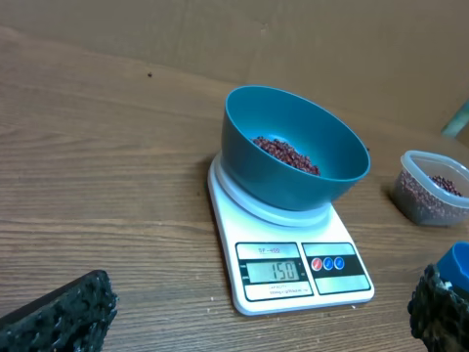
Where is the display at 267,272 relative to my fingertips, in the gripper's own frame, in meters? left: 0.002, down: 0.132, forward: 0.150
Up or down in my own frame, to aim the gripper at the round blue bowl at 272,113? down
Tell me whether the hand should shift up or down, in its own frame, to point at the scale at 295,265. down
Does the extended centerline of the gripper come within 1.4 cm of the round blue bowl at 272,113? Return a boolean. false
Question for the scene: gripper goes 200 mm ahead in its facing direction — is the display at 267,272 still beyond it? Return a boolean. false
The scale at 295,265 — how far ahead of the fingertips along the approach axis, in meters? 0.168
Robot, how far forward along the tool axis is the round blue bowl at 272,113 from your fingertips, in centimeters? 33.0
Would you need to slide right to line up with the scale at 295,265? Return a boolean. true
